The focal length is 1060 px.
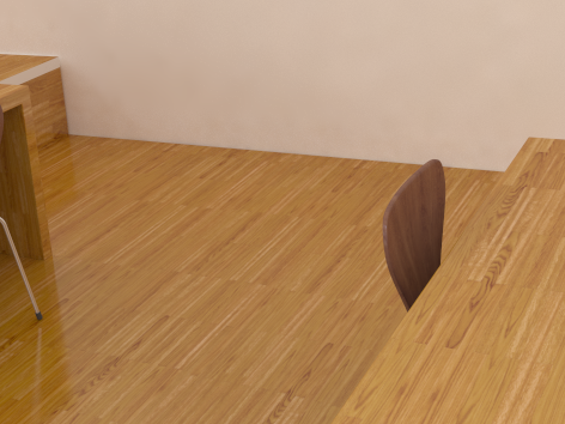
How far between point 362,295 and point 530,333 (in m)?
1.53

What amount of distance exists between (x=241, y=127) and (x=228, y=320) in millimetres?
1635

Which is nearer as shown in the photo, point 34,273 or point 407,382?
point 407,382

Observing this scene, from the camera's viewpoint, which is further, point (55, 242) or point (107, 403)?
point (55, 242)

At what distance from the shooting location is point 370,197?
402 cm

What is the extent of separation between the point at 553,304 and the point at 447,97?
8.08ft

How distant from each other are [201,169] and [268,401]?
1858 mm

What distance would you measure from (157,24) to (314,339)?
6.82 feet

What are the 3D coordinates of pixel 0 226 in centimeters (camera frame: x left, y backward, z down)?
(98, -363, 5)

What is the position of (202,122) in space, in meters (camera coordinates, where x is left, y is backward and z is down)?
(0.35, -4.68, -0.39)

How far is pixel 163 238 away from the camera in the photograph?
3731 mm

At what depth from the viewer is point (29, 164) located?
3.48 meters

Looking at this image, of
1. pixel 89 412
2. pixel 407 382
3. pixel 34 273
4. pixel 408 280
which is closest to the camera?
pixel 407 382

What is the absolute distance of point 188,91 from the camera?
4.65 m

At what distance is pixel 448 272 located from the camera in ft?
6.41

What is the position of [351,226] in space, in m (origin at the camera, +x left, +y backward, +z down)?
(-0.24, -3.75, 0.05)

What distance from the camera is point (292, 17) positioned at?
171 inches

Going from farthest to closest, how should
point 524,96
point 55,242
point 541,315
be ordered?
point 524,96
point 55,242
point 541,315

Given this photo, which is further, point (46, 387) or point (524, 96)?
point (524, 96)

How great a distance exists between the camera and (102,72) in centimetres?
479

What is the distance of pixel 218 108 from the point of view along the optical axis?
15.1ft

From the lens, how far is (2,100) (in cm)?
331

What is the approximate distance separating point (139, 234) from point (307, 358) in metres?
1.10
